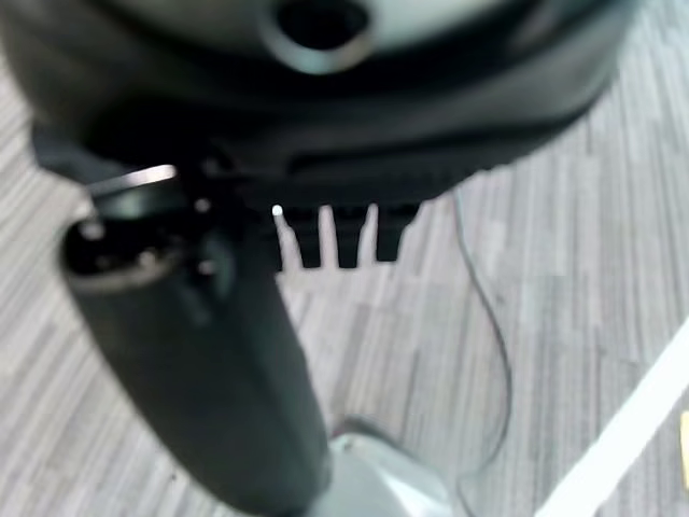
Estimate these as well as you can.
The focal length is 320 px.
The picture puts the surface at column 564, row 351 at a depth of 58 centimetres.
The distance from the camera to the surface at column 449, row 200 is 77 centimetres.
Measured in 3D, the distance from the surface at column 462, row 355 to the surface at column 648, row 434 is 30 centimetres.
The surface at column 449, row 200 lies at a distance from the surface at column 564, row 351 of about 39 centimetres.
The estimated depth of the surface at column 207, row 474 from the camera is 8 centimetres.
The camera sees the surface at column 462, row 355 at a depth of 61 centimetres.
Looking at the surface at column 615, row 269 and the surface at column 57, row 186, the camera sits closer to the surface at column 615, row 269.
